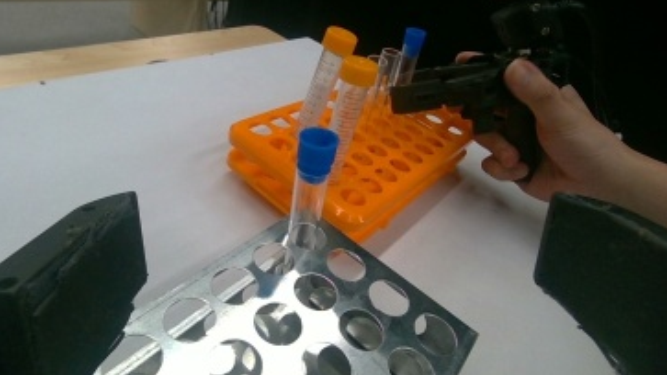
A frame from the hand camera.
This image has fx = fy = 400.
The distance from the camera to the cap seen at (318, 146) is 6.4 in.
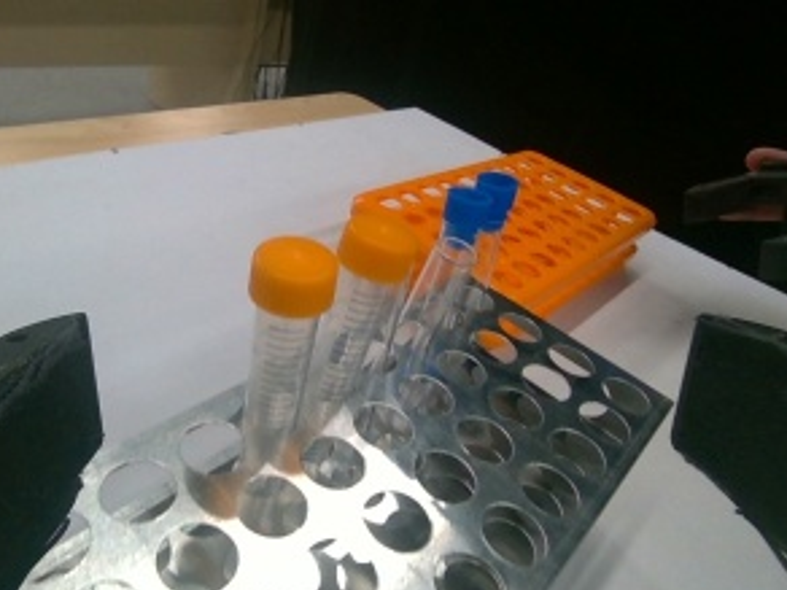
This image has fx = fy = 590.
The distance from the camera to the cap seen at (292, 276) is 5.3 in.
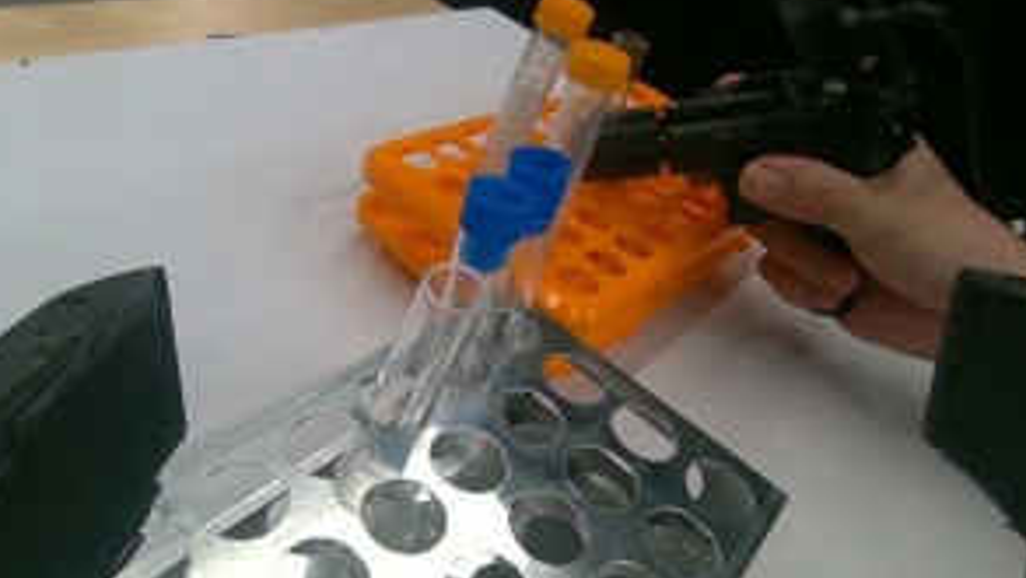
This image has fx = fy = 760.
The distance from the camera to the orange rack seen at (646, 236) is 13.6 in.
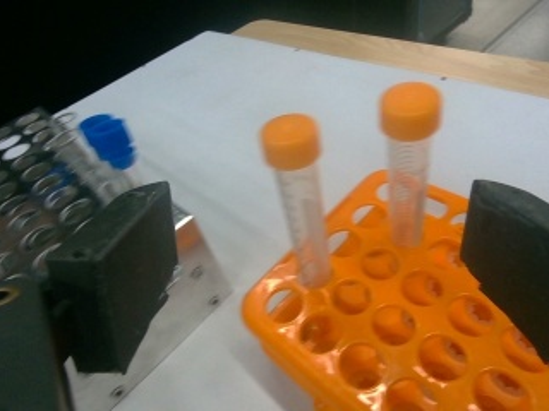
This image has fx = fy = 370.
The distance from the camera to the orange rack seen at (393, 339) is 6.1 in.
